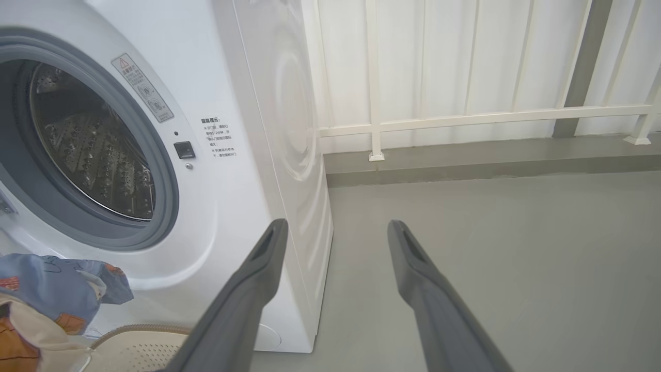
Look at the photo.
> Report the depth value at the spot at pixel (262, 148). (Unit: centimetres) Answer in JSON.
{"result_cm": 32.2}
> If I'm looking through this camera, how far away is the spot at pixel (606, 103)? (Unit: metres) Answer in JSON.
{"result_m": 0.981}
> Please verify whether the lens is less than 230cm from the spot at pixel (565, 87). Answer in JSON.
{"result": true}
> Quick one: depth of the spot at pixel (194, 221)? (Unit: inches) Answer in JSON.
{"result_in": 15.2}
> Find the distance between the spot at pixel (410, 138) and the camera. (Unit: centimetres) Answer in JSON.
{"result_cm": 127.0}
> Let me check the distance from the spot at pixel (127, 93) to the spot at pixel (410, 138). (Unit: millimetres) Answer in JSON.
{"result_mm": 1187}
